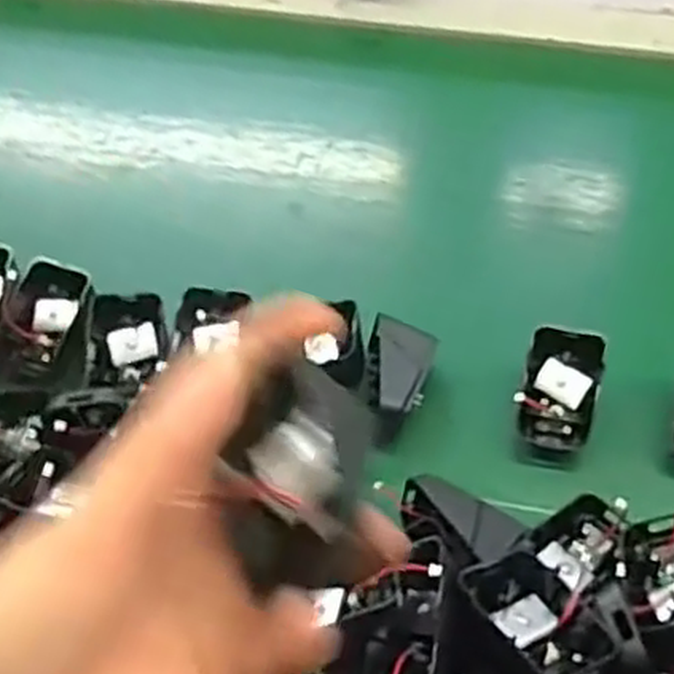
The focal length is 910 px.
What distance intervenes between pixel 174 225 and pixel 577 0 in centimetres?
38.6

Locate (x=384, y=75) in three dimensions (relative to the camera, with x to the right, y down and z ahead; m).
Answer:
(0.046, -0.244, 0.857)

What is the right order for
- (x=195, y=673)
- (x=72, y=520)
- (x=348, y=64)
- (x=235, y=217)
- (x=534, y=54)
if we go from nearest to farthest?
(x=72, y=520), (x=195, y=673), (x=235, y=217), (x=534, y=54), (x=348, y=64)

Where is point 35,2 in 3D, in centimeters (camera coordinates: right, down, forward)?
(-27.7, -31.0, 88.8)

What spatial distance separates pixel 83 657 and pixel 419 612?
209mm

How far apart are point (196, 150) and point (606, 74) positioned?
34.1 centimetres

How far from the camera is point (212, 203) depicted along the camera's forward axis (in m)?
0.670

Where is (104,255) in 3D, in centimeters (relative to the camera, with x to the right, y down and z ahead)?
(-17.9, -6.2, 73.0)

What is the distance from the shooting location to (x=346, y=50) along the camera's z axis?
83.1 cm

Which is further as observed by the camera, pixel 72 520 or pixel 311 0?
pixel 311 0

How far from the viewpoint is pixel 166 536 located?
246 millimetres

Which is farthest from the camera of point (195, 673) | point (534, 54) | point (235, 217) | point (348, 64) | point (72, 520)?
point (348, 64)

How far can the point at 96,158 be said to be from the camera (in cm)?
69.3

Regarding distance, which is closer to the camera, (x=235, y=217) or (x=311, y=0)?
(x=235, y=217)

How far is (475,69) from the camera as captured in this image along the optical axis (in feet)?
2.725

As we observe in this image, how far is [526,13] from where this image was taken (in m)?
0.758

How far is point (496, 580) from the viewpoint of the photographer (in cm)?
40.1

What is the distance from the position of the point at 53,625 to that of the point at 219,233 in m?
0.470

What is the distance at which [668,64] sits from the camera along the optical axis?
707 mm

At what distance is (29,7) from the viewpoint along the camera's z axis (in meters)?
0.897

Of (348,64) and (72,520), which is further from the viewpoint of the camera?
(348,64)

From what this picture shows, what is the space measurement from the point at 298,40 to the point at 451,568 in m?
0.582
